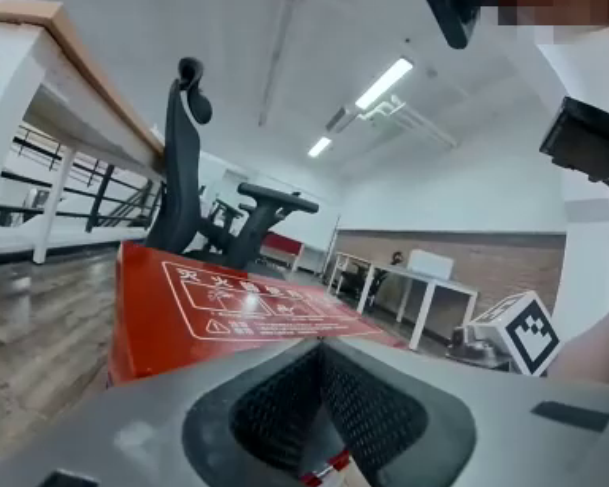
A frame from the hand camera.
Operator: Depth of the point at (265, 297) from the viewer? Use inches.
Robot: 11.5
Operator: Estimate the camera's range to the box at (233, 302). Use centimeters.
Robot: 23.7
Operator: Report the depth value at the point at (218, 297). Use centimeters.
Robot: 22.8
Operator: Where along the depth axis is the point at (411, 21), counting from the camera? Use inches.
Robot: 75.3
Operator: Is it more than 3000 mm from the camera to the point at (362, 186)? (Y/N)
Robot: Y
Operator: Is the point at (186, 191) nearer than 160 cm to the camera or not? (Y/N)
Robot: Y
